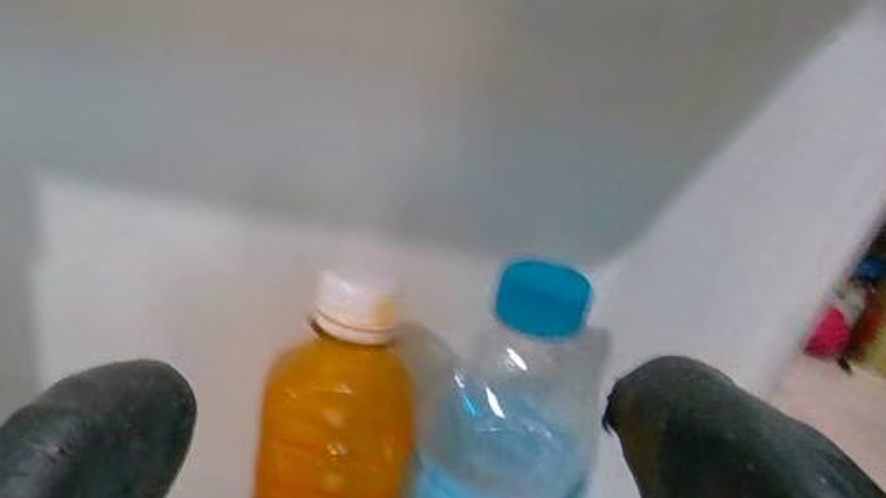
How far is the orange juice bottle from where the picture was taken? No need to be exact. 23 centimetres
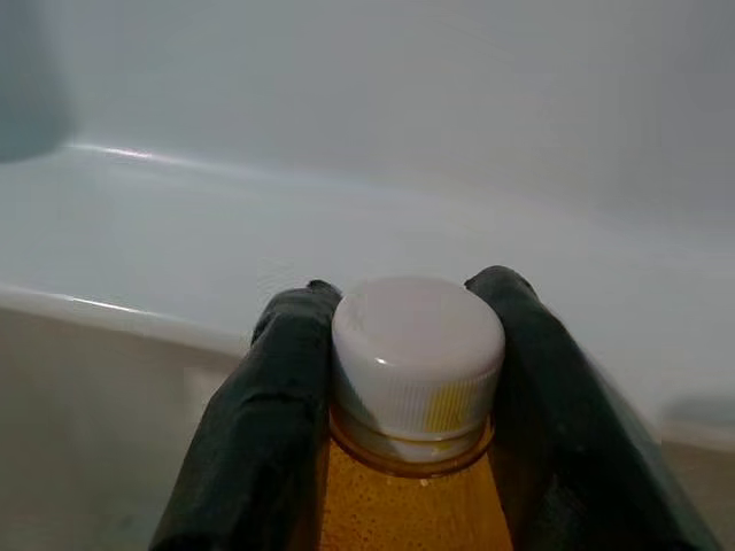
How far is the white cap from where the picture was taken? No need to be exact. 7 centimetres
